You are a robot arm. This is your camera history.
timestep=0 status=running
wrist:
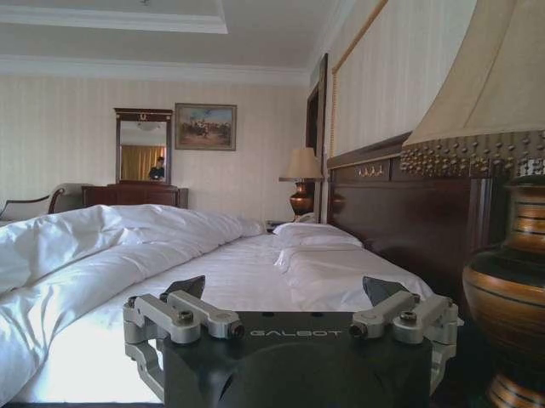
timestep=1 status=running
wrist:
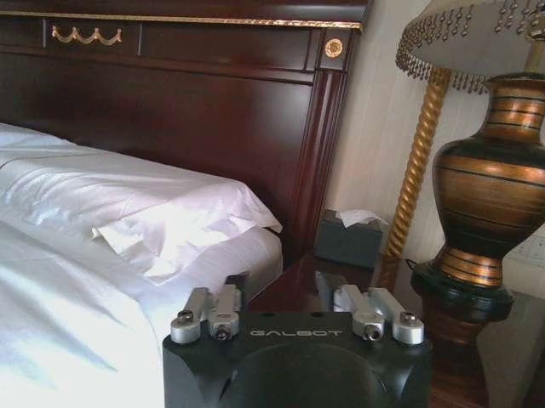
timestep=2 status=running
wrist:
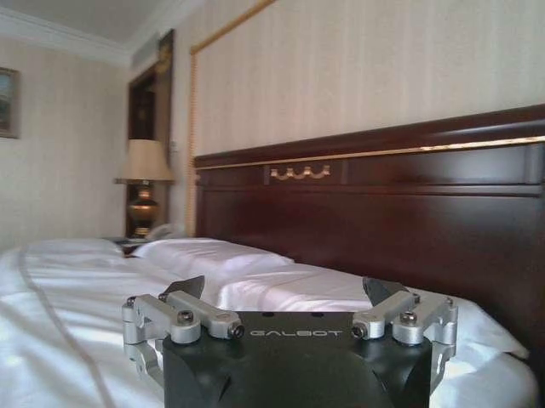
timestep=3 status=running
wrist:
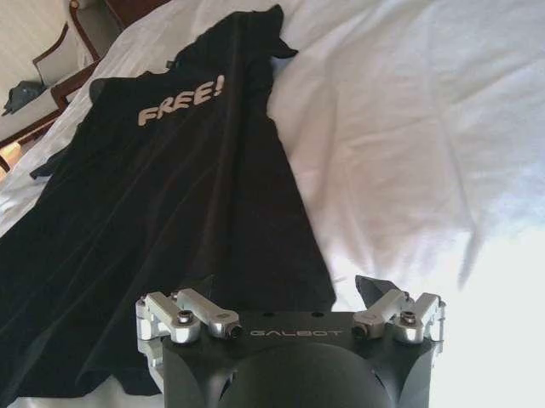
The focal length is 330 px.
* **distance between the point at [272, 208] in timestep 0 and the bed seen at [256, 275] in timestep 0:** 3.01 metres
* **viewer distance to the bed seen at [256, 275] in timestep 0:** 1.42 metres
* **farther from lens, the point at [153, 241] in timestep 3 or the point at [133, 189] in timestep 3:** the point at [133, 189] in timestep 3
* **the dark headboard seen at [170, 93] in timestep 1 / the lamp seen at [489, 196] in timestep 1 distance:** 0.91 metres
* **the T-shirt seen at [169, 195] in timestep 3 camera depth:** 0.36 metres
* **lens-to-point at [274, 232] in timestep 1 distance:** 0.91 metres
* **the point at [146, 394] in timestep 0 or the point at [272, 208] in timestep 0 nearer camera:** the point at [146, 394] in timestep 0
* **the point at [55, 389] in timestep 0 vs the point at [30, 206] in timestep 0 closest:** the point at [55, 389] in timestep 0
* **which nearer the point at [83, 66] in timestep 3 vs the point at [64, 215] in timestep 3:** the point at [64, 215] in timestep 3
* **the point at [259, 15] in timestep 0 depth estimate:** 2.98 metres
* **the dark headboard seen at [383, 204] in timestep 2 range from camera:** 1.15 metres
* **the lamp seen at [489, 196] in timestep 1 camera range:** 0.50 metres
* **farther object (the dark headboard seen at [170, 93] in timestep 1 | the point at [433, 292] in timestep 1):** the dark headboard seen at [170, 93] in timestep 1
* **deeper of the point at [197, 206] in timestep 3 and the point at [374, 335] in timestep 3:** the point at [197, 206] in timestep 3
